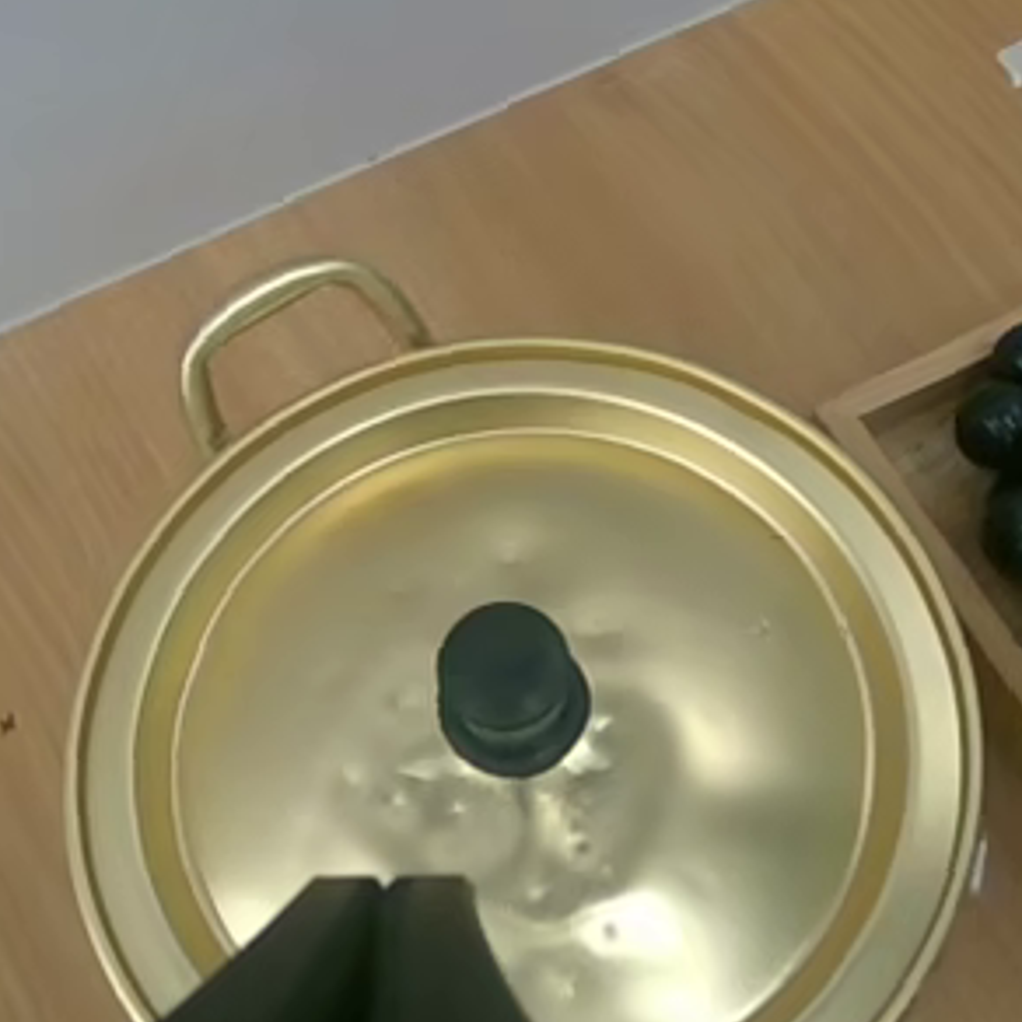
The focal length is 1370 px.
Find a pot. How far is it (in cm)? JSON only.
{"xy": [652, 782], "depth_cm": 24.9}
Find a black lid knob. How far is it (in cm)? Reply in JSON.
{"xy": [512, 687], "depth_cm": 23.1}
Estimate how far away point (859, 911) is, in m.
0.24
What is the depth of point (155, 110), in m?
0.36
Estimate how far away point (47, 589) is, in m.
0.36
